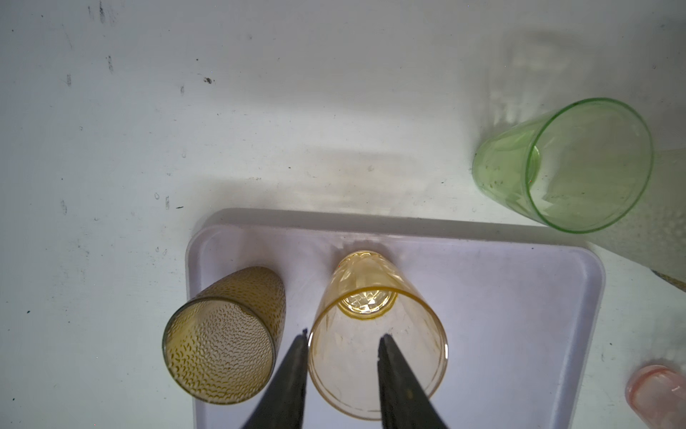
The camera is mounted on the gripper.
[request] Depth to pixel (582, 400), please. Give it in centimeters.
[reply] 25.1 cm from the camera.
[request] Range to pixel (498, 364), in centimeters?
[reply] Maybe 24.2 cm.
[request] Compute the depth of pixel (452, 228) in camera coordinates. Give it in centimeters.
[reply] That's 22.3 cm.
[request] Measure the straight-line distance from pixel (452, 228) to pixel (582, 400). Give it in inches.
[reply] approx 9.0 in
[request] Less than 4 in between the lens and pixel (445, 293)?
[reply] No.
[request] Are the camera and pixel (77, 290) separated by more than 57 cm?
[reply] No.
